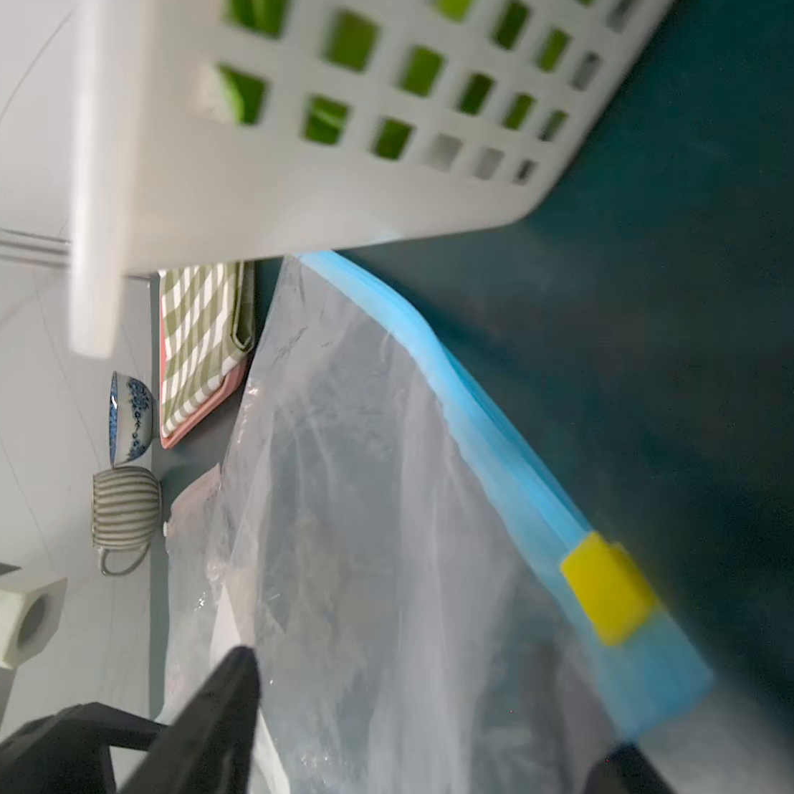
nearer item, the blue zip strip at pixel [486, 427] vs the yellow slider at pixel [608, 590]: yellow slider
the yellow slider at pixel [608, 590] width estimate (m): 0.015
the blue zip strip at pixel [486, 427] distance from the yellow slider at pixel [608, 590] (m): 0.050
